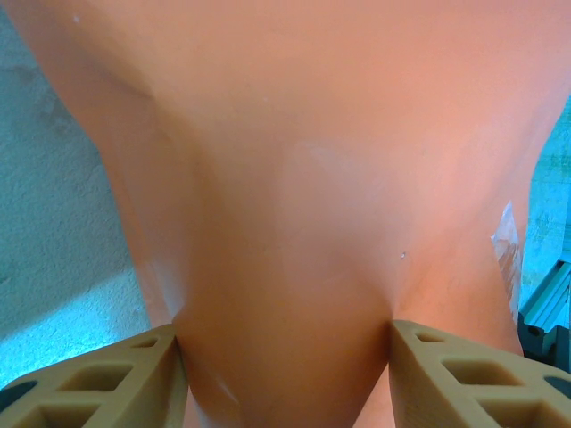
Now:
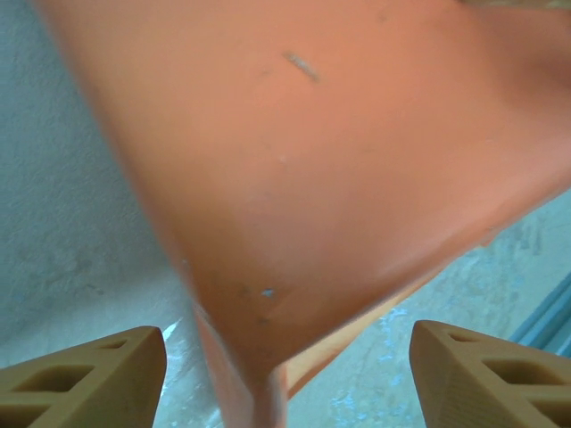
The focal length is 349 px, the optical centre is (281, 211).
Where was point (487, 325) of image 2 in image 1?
out of view
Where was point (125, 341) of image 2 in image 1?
on the gripper
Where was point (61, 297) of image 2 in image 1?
out of view
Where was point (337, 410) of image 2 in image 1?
out of view
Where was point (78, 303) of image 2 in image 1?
out of view
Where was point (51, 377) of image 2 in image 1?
on the gripper
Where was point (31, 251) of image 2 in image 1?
out of view
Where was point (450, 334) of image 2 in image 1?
on the gripper
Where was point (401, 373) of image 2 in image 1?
out of view
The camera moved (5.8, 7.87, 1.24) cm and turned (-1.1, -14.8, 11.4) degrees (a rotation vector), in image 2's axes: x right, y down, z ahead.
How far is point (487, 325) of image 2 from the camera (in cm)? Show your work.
In image 1: out of view, so can't triangulate
Estimated depth ≈ 22.4 cm
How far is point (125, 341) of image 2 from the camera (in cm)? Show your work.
In image 1: it moves with the camera, so can't triangulate
Estimated depth ≈ 8.1 cm
